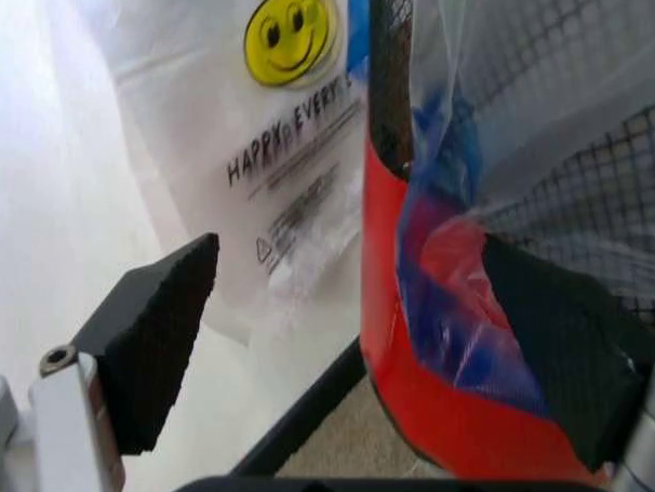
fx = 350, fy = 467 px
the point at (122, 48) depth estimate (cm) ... 24.2
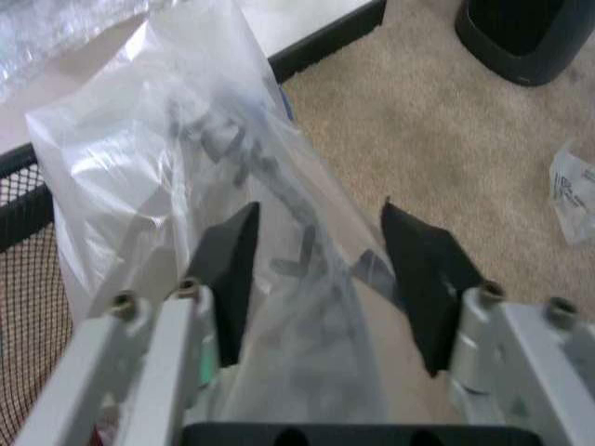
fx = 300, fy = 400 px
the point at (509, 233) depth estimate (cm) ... 45.9
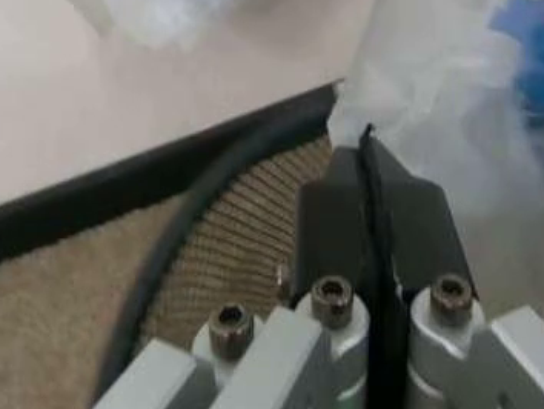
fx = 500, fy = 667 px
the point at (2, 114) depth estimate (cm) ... 39.9
